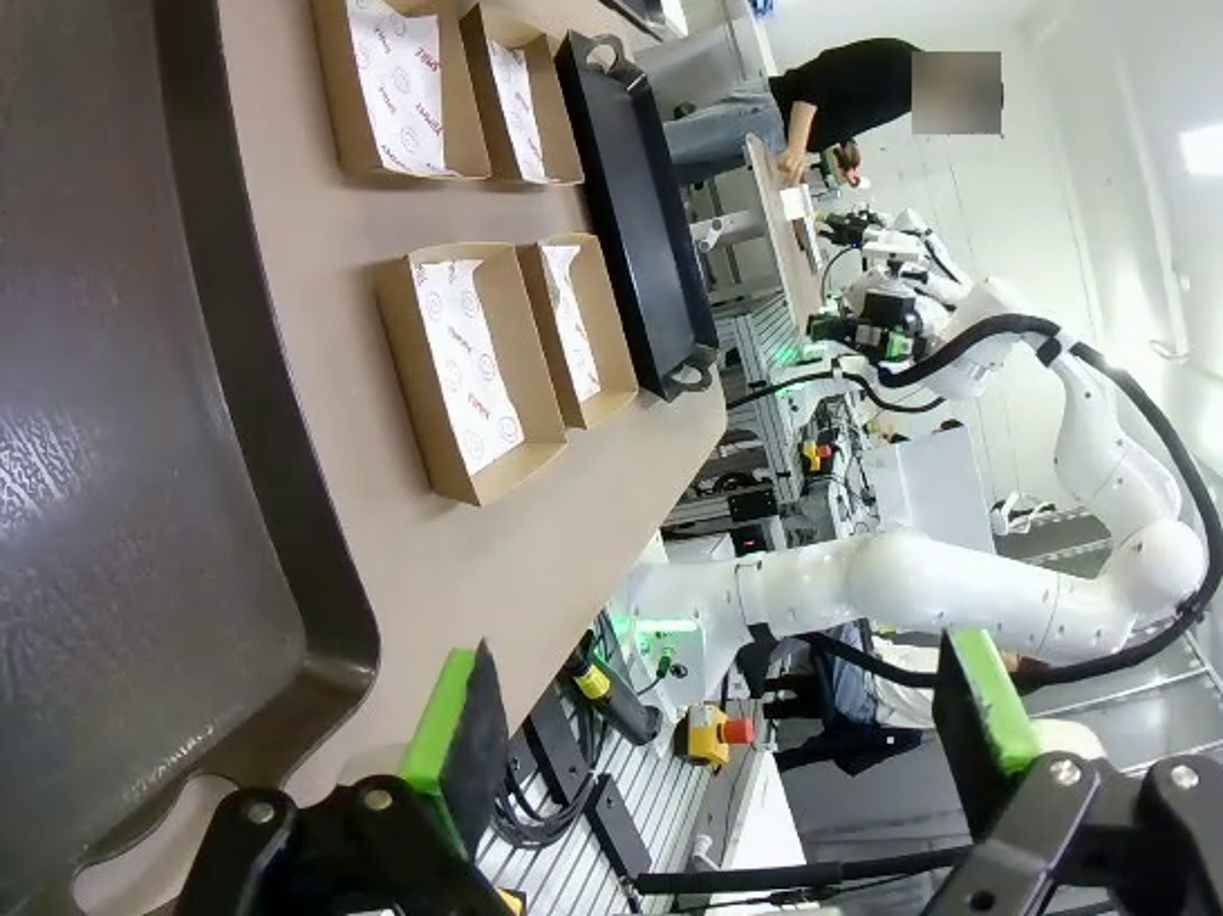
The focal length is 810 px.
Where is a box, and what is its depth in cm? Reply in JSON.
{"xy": [500, 287], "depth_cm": 52.8}
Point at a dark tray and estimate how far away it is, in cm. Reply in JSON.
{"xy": [191, 634], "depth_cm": 24.8}
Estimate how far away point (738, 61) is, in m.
3.718
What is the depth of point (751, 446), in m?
2.720
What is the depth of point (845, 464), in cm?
300.9
